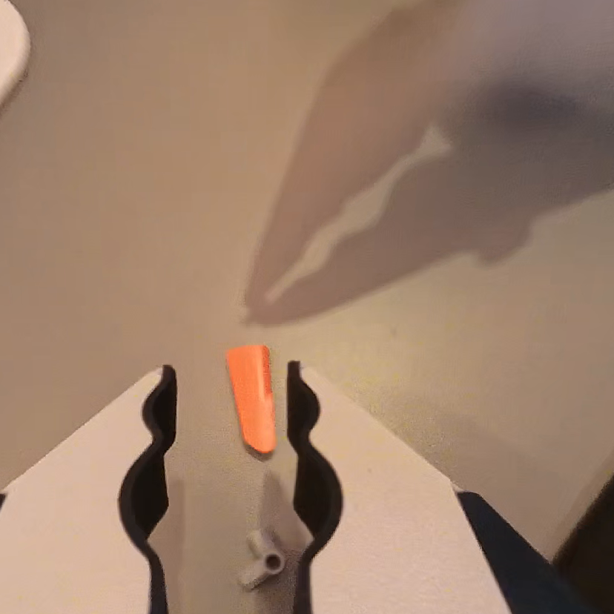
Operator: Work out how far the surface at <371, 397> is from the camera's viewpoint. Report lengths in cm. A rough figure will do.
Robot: 22 cm
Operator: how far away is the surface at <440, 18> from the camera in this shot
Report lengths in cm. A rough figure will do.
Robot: 28 cm
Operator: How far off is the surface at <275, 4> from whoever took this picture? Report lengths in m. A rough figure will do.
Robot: 0.28 m
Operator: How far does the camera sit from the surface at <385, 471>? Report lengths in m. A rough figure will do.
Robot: 0.10 m
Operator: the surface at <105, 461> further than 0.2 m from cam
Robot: No
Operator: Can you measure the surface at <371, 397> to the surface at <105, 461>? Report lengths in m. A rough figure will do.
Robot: 0.13 m
